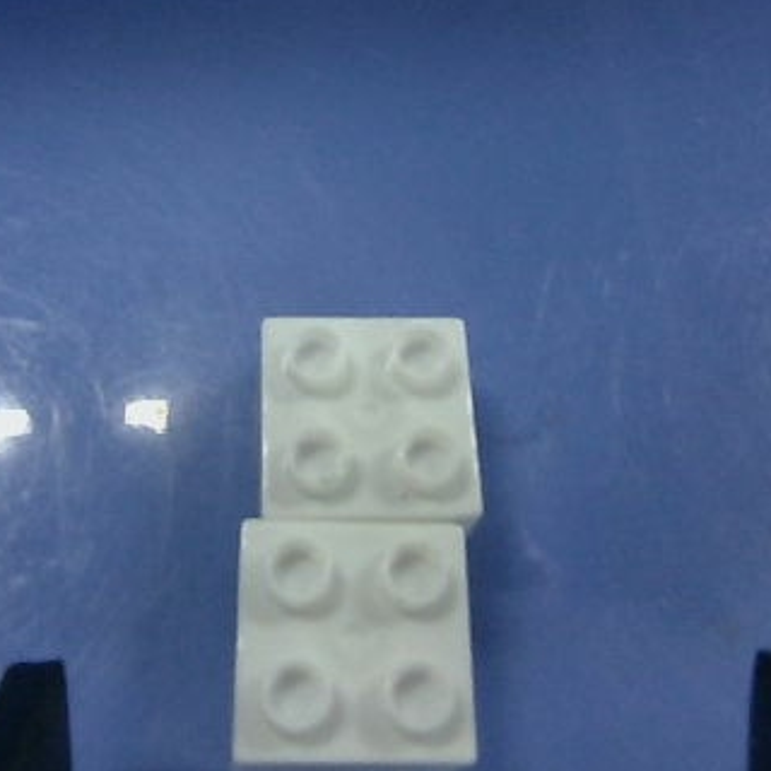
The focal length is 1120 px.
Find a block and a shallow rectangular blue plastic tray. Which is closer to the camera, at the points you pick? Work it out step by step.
Block: at (355, 610), depth ≈ 15.5 cm
Shallow rectangular blue plastic tray: at (649, 49), depth ≈ 23.1 cm
Comparison: 15.5 < 23.1
Answer: block
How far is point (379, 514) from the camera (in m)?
0.16
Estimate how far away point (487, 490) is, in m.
0.18
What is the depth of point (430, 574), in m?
0.16
